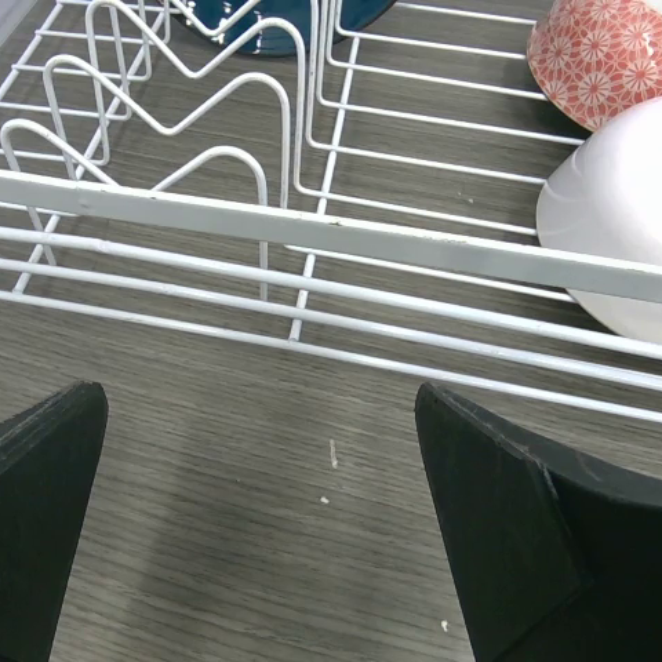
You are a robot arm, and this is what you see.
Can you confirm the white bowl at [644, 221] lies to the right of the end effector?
Yes
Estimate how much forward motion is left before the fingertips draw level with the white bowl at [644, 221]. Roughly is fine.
~6 centimeters
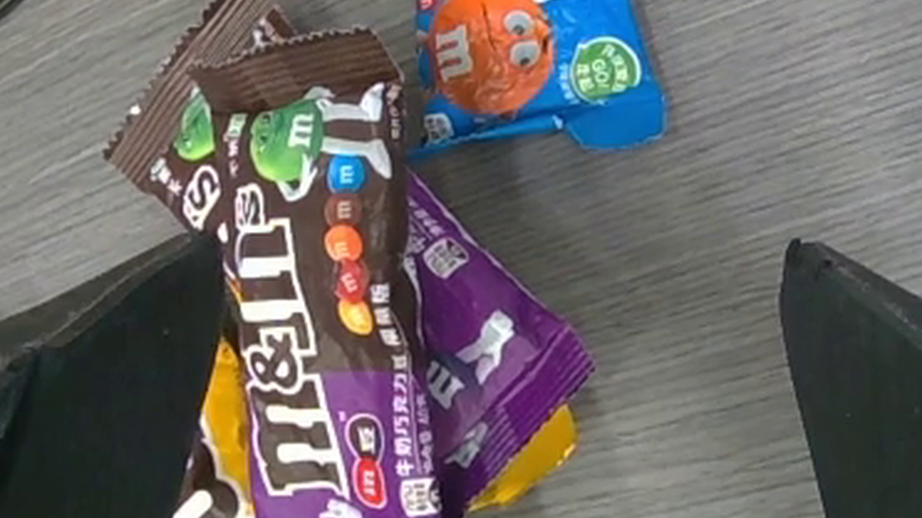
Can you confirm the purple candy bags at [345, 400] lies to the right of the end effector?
No
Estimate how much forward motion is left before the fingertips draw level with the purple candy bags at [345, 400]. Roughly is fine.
~1 centimeter
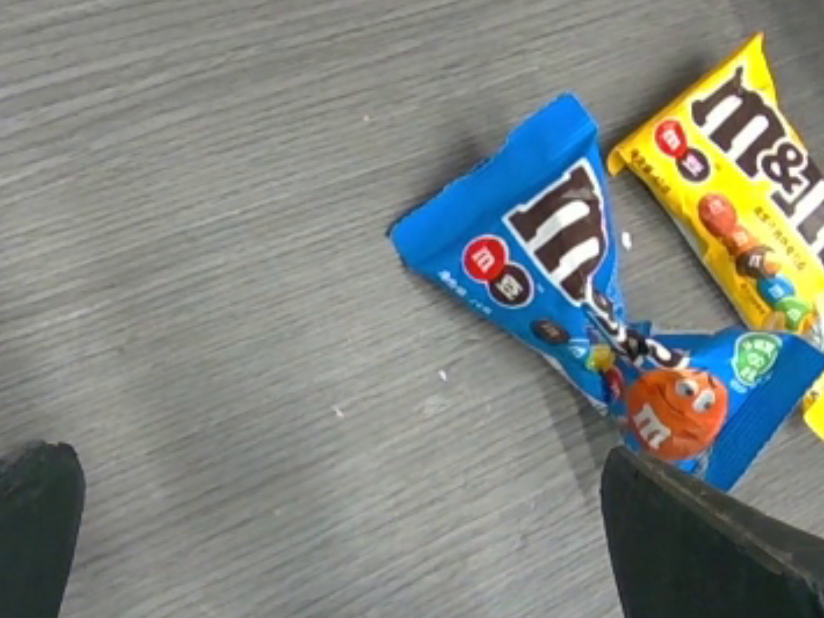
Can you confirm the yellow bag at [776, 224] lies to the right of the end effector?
Yes
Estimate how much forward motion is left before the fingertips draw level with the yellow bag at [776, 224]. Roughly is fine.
~13 centimeters
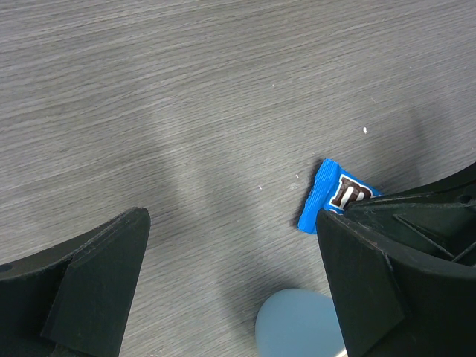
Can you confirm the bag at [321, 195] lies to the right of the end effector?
Yes
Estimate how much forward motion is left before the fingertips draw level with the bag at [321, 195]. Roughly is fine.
~6 centimeters
